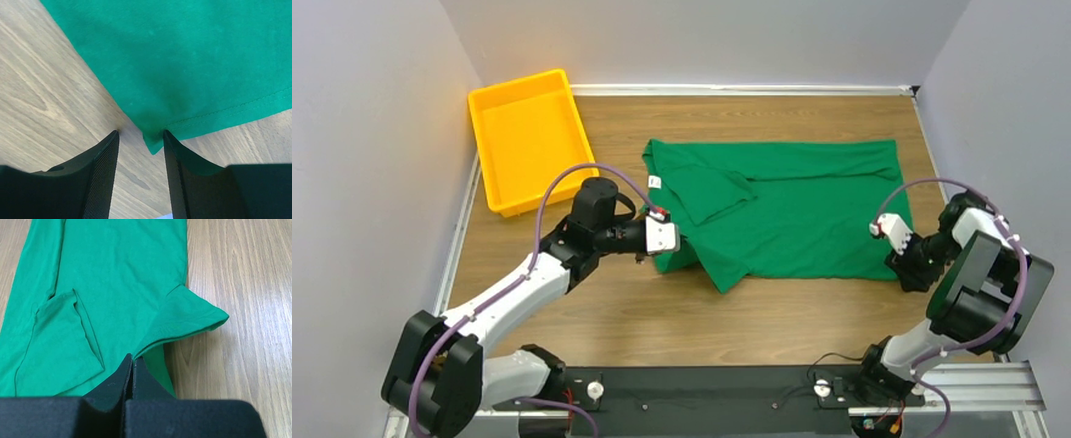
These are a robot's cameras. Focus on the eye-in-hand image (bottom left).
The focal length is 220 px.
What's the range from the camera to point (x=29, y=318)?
About 40.3 cm.

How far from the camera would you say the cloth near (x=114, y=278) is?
About 37.5 cm.

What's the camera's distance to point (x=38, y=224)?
About 49.8 cm.

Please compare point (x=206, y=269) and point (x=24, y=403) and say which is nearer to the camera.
Point (x=24, y=403).

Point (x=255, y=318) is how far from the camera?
About 28.0 cm.

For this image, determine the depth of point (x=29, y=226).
About 52.6 cm.

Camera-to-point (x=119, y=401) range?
About 7.3 cm.

